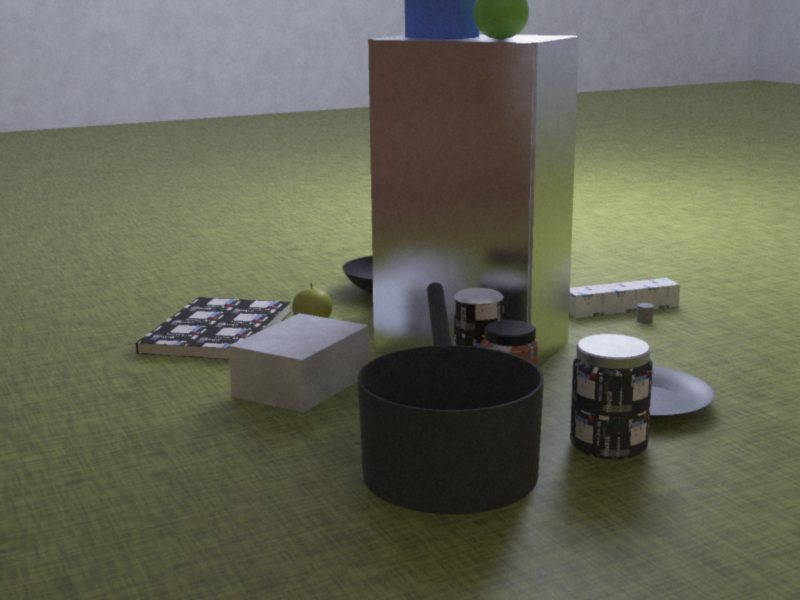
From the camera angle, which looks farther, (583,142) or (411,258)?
(583,142)

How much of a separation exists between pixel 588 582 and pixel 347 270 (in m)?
1.008

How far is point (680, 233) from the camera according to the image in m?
2.281

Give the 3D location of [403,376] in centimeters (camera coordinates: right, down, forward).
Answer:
(0.4, 8.9, 124.2)

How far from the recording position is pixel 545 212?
1449mm

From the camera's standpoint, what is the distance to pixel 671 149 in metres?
3.391

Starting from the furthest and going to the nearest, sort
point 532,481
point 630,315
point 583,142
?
point 583,142 > point 630,315 > point 532,481

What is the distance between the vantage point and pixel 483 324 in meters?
1.406

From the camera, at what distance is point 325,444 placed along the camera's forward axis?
49.76 inches

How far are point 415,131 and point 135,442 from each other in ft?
1.813

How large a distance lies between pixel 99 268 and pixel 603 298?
3.166 ft

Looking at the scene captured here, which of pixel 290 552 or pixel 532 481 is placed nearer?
pixel 290 552

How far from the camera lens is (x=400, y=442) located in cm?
108.8

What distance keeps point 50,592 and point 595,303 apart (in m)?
1.020

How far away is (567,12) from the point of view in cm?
497.6

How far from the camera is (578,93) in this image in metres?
5.064

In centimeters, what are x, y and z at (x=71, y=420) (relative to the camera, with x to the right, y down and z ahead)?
(-41.2, 15.1, 134.2)
